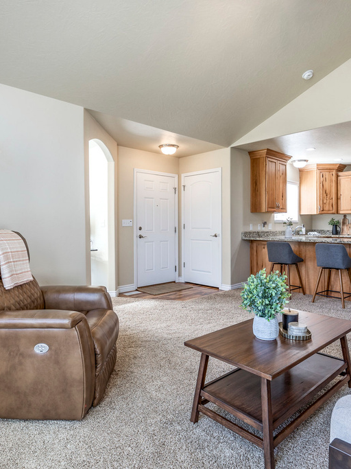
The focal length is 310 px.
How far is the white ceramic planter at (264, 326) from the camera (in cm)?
175.3
